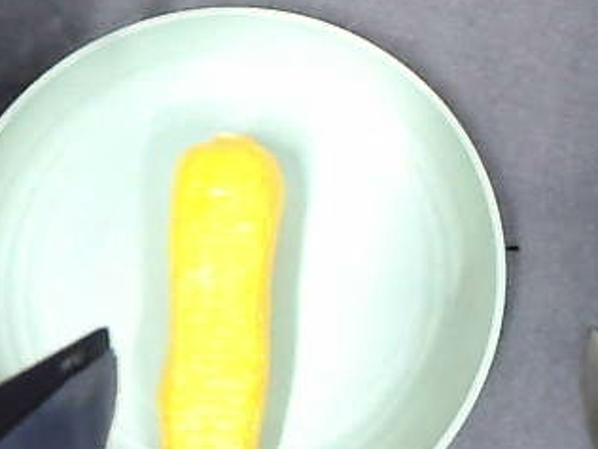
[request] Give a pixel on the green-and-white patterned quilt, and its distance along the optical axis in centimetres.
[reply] No green-and-white patterned quilt visible
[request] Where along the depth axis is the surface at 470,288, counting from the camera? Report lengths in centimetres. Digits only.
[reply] 31.3
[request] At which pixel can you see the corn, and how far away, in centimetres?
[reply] 218,328, 28.8 cm
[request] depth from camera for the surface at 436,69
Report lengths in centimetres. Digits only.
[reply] 35.0
